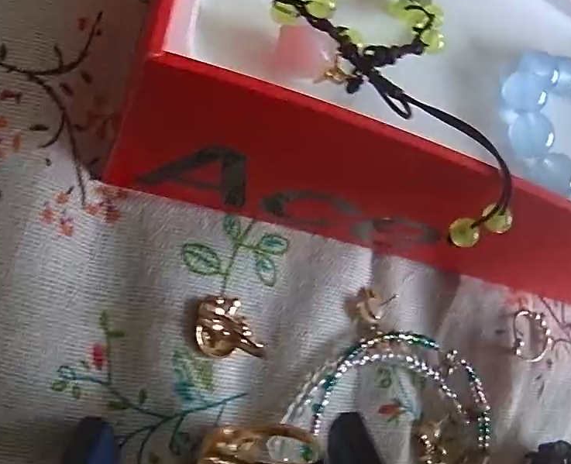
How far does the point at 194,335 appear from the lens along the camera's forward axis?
125mm

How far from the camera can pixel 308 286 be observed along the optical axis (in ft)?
0.466

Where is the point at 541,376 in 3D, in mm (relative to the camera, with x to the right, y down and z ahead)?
(83, 44, 165)

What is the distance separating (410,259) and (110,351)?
0.277ft

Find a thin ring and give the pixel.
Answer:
(530, 335)

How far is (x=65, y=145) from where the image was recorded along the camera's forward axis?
118mm

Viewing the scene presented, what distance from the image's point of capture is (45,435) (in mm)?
104

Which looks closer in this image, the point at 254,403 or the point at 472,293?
the point at 254,403

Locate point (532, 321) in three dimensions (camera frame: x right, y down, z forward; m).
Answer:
(0.080, 0.027, 0.170)

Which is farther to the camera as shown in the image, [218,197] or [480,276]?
[480,276]

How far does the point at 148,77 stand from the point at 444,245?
0.288 feet

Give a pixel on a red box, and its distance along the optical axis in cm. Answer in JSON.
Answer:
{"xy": [304, 185], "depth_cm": 11.6}

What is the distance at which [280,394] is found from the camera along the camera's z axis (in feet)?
0.432

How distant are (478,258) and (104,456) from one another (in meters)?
0.105

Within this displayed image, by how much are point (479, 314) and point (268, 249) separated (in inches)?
2.78

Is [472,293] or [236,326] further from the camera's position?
[472,293]

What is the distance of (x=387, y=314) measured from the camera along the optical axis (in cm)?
15.2

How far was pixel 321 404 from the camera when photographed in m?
0.136

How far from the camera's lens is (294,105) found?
8.7 centimetres
